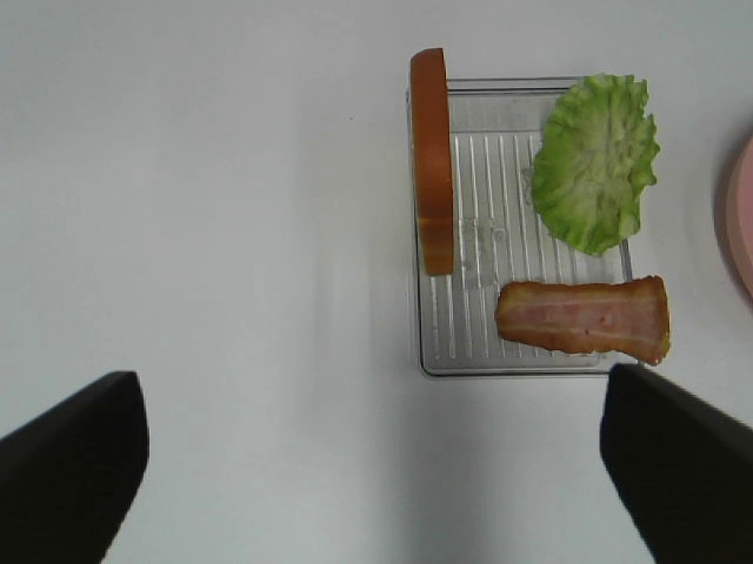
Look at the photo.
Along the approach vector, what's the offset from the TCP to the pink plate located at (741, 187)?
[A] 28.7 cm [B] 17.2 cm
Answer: A
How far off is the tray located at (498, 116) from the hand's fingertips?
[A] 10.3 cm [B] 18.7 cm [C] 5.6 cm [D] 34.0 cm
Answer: D
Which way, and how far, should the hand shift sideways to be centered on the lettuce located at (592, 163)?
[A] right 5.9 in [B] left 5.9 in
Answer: A
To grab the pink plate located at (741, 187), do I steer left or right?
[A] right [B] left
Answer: A
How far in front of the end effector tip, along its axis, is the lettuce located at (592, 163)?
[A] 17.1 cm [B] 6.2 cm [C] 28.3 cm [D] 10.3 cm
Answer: C
